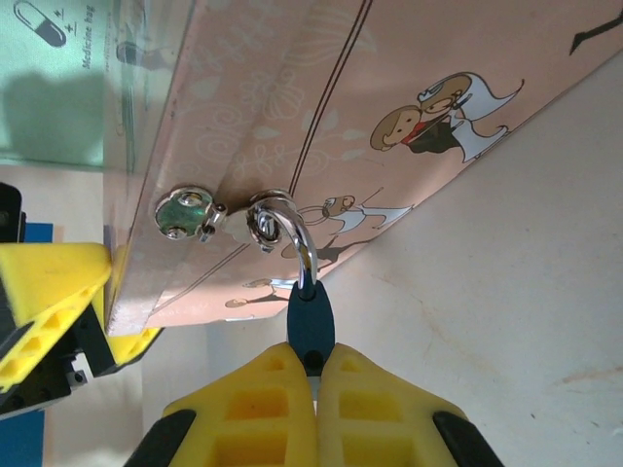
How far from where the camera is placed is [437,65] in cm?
6.8

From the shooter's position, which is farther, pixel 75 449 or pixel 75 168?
pixel 75 449

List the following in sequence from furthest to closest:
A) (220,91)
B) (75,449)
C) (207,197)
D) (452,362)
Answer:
(75,449) > (452,362) > (207,197) > (220,91)

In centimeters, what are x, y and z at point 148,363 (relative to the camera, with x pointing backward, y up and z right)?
(-56.6, -19.3, -24.0)

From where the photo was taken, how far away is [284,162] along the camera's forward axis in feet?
0.269

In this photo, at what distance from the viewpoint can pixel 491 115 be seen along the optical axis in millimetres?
88

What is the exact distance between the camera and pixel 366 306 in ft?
0.491

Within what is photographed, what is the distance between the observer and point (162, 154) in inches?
2.78

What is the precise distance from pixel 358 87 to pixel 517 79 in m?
0.036

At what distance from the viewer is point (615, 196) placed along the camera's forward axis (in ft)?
0.268

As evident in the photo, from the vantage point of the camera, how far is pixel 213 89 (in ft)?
0.196

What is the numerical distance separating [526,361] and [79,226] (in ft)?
2.444

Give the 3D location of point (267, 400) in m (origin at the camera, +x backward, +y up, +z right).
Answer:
(-0.071, -0.031, -0.008)

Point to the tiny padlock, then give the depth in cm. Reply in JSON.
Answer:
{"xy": [311, 316], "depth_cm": 9.4}

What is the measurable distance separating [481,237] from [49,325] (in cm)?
16.5

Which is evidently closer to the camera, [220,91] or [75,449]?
[220,91]

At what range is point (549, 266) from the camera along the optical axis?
3.64 inches

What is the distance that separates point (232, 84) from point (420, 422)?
0.204 feet
